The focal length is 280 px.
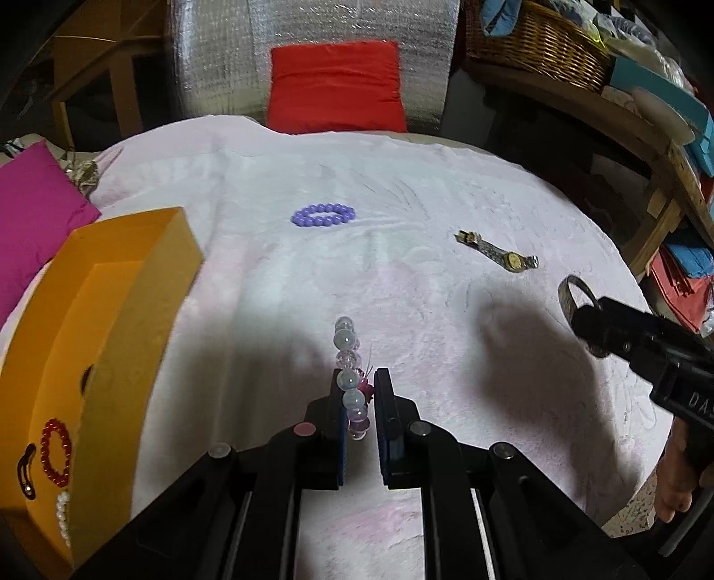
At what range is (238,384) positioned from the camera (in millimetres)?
163

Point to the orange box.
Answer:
(111,321)

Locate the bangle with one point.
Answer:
(573, 299)

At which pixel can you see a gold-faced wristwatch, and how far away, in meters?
(499, 251), 0.264 meters

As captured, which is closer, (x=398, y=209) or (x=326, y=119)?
(x=398, y=209)

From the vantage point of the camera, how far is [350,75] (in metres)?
0.591

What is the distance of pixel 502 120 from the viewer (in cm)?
78.2

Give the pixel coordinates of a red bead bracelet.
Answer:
(56, 451)

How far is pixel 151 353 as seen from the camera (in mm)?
157

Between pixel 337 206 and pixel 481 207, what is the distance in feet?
0.631

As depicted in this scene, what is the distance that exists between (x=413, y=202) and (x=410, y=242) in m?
0.084

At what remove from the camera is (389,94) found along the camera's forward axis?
0.623 m

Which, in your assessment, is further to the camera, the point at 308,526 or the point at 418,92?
the point at 418,92

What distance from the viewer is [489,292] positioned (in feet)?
0.737

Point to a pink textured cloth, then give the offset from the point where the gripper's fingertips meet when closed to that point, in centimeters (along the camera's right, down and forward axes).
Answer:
(401,178), offset (6.5, -21.6, 22.3)

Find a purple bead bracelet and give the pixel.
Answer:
(323, 215)

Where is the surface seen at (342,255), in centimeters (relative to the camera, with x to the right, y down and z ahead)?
(-1.2, -4.4, 23.6)

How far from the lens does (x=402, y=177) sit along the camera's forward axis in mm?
356

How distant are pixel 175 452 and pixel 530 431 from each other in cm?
23.9

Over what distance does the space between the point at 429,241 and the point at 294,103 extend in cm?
65.3

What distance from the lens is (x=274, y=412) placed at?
0.502 feet

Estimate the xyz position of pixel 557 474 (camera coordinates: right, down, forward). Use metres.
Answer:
(0.144, 0.120, 0.129)
